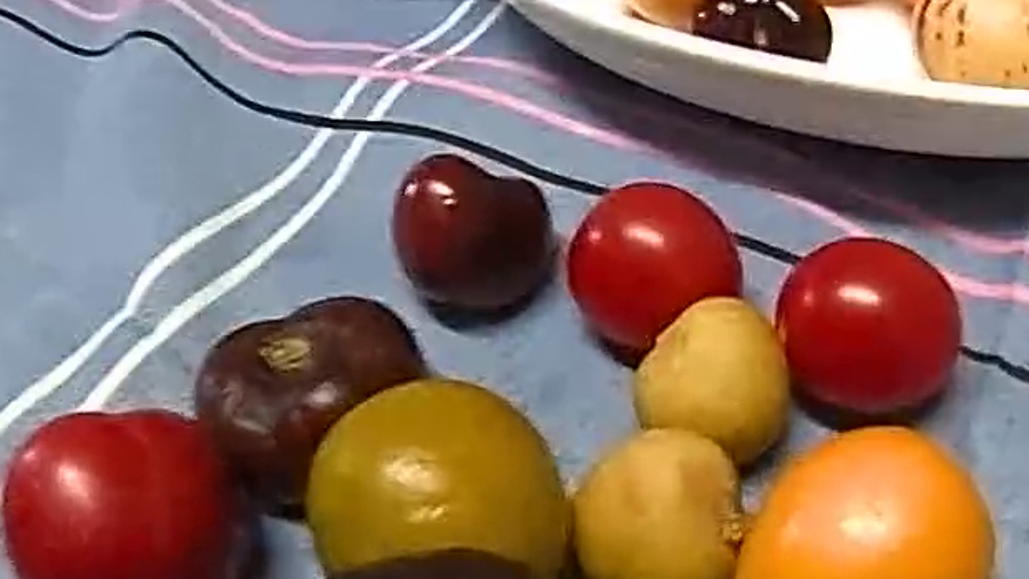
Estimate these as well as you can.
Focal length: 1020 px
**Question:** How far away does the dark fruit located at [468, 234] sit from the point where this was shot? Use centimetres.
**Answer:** 18.5 centimetres

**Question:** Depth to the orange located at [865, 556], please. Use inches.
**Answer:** 4.8 inches

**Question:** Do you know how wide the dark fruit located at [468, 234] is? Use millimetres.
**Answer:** 30 millimetres

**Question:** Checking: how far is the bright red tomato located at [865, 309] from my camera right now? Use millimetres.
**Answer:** 153 millimetres

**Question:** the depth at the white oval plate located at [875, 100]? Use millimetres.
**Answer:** 175 millimetres

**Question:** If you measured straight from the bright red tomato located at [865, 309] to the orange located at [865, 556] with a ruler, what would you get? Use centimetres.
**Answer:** 4.9 centimetres

